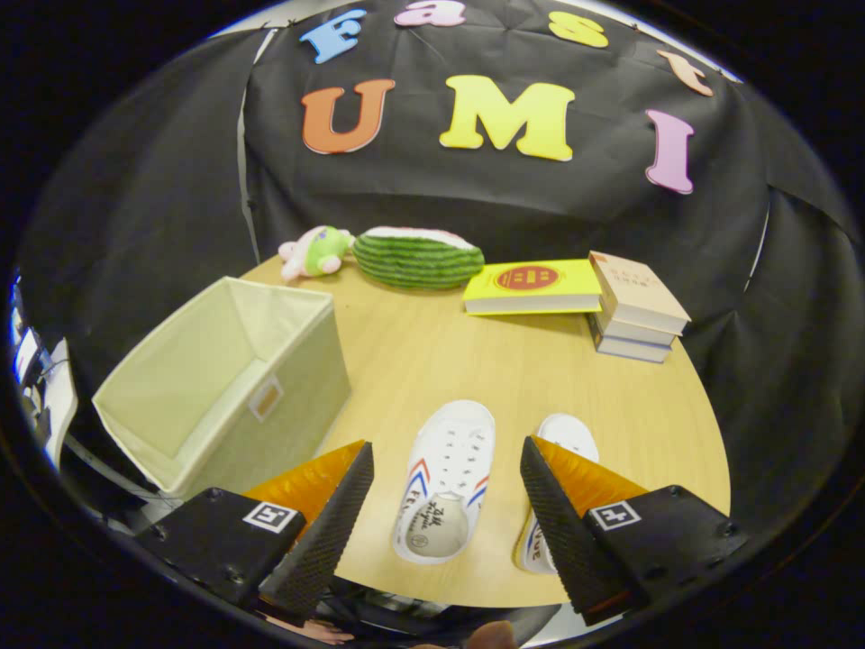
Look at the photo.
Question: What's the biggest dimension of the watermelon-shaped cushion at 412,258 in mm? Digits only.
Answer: 282

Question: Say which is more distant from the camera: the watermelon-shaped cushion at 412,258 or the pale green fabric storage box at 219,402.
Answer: watermelon-shaped cushion

